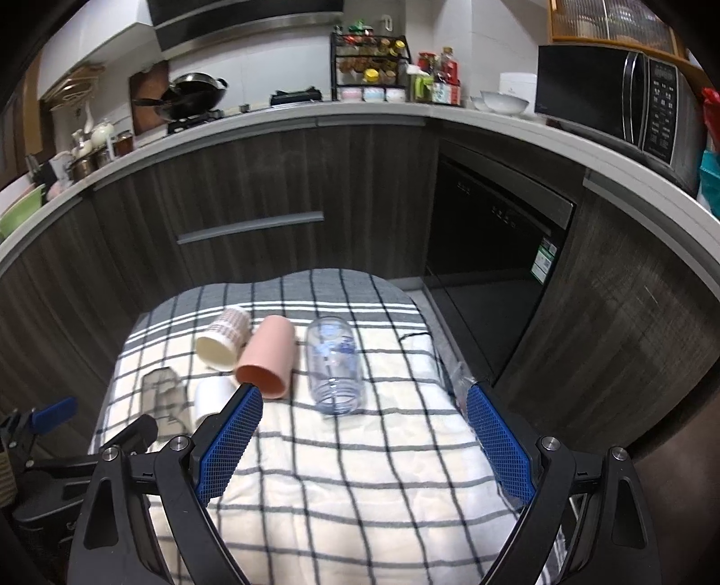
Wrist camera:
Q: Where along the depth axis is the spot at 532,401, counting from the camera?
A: 20.4 inches
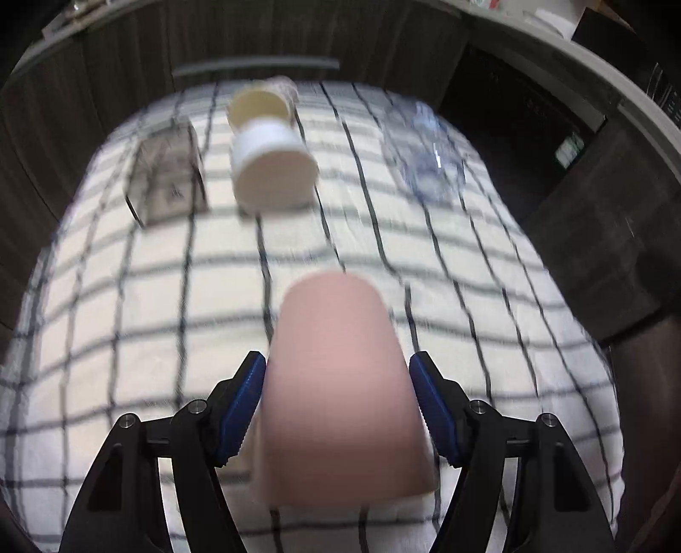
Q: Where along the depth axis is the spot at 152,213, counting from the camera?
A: 7.5 inches
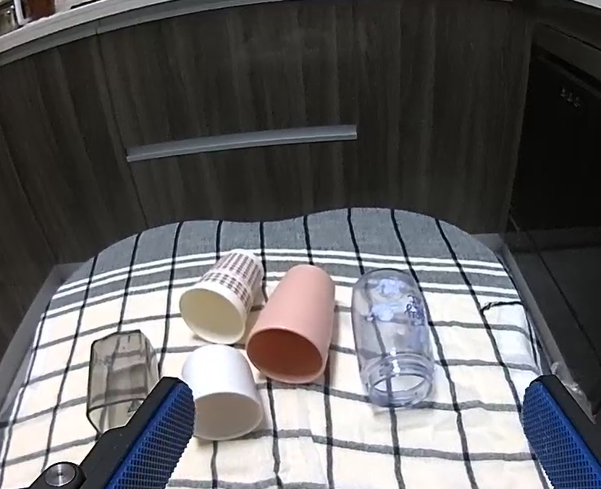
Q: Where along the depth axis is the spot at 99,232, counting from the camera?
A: 48.5 inches
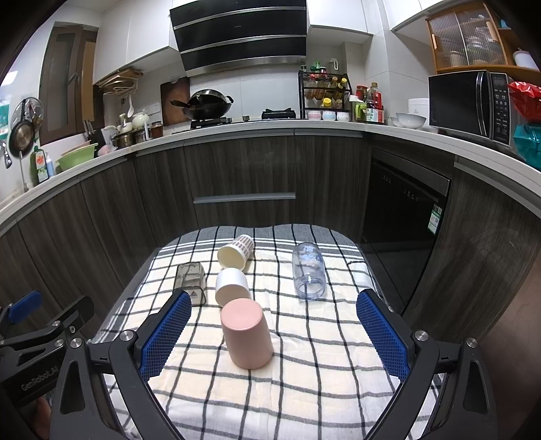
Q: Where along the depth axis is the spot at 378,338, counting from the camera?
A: 3.1 inches
